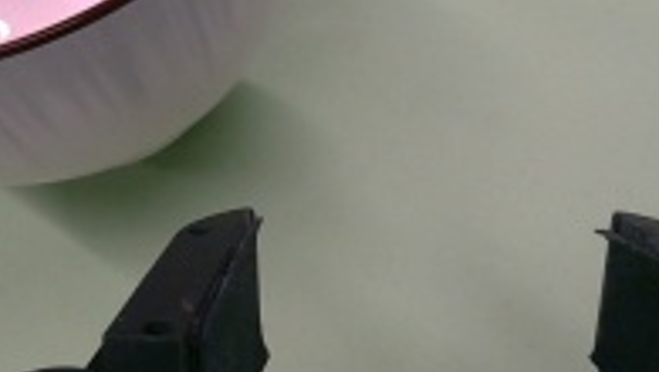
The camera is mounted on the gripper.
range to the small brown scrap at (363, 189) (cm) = small brown scrap not found
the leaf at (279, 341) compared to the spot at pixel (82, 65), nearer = not visible
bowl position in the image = (8, 1)
